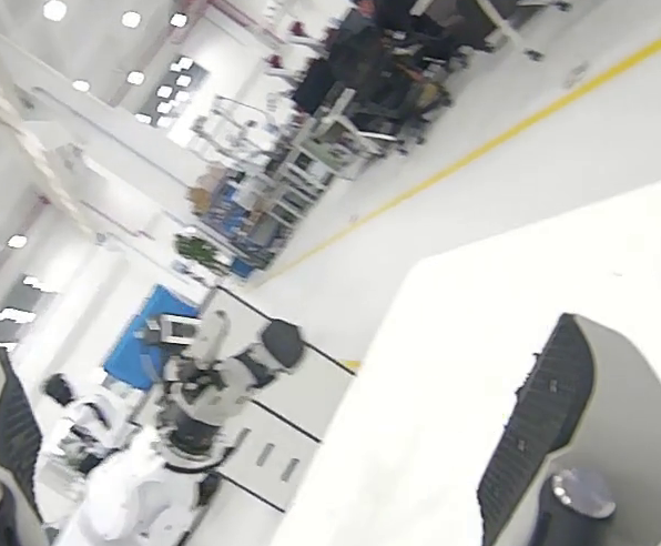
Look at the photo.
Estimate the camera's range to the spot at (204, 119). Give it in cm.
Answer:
693.9 cm.
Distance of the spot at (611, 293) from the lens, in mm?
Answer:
463 mm.
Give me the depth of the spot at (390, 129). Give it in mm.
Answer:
5130 mm.
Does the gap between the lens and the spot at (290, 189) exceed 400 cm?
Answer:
Yep.
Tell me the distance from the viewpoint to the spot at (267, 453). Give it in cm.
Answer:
239.0 cm.
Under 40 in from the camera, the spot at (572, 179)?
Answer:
Nope.
